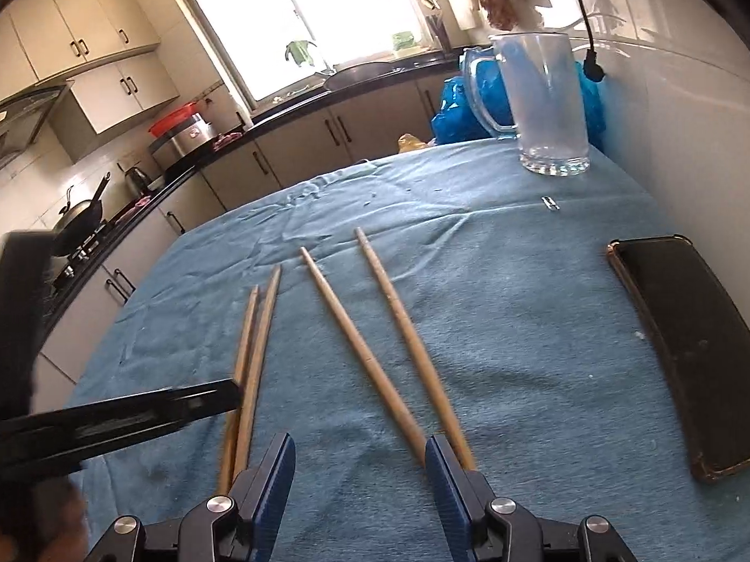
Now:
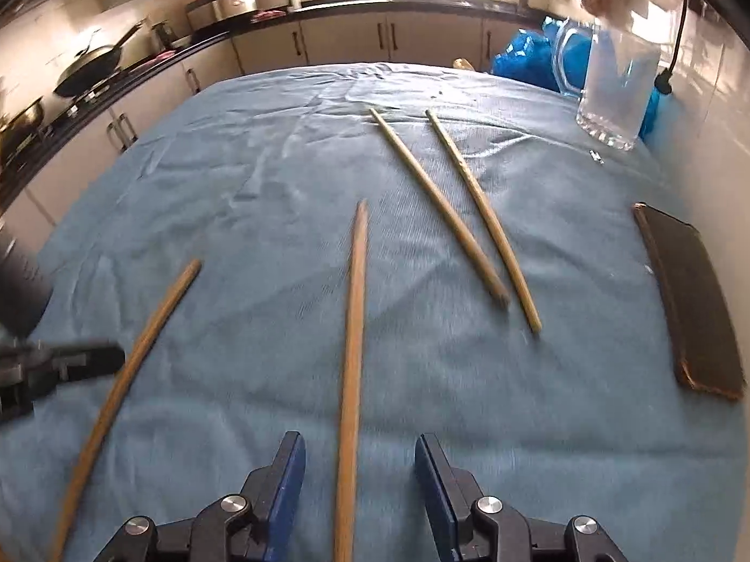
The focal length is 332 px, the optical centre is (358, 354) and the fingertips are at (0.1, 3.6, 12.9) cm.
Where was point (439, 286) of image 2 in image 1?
[370, 473]
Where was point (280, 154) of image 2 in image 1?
[223, 331]
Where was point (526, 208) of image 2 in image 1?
[472, 326]
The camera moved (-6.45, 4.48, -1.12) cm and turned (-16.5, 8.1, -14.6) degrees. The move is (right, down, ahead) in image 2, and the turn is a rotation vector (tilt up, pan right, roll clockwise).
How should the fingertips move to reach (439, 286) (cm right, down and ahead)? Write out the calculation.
In image 1: (370, 473)
Lens distortion: small
With the camera's turn undone = (370, 473) rotated by (16.5, -8.1, 14.6) degrees = (307, 368)
Disparity in x = 307 − 439 = -132 px
Pixels from centre = 307 − 358 = -51 px
Depth = (focal length × move right − pixels from centre × move ahead) ÷ disparity = (332 × (-6.45) − (-51) × (-1.12)) ÷ (-132) = (-2141.4 − 57.12) ÷ (-132) = -2198.52 ÷ (-132) = 16.7 cm
Right of the camera ≈ 4.2 cm
Down from the camera ≈ -3.6 cm
Offset = (right, down, depth) − fingertips = (4.2, -3.6, 16.7) − (0.1, 3.6, 12.9) = (4.1, -7.2, 3.8) cm
Is that point where the fingertips would close? no
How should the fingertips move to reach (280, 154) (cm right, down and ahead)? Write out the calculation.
In image 1: (223, 331)
Lens distortion: large, but it mostly cancels out here
With the camera's turn undone = (223, 331) rotated by (16.5, -8.1, 14.6) degrees = (176, 179)
Disparity in x = 176 − 280 = -104 px
Pixels from centre = 176 − 358 = -182 px
Depth = (focal length × move right − pixels from centre × move ahead) ÷ disparity = (332 × (-6.45) − (-182) × (-1.12)) ÷ (-104) = (-2141.4 − 203.84) ÷ (-104) = -2345.24 ÷ (-104) = 22.6 cm
Right of the camera ≈ -6.2 cm
Down from the camera ≈ -16.1 cm
Offset = (right, down, depth) − fingertips = (-6.2, -16.1, 22.6) − (0.1, 3.6, 12.9) = (-6.3, -19.7, 9.7) cm
Is that point where the fingertips would close? no
